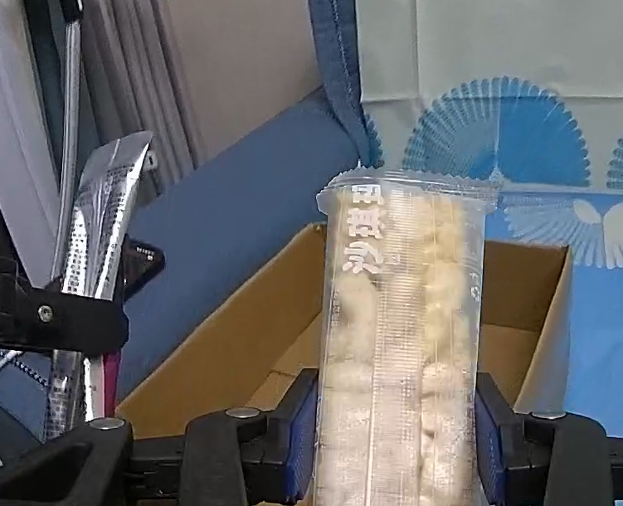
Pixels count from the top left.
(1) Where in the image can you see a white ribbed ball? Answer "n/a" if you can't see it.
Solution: n/a
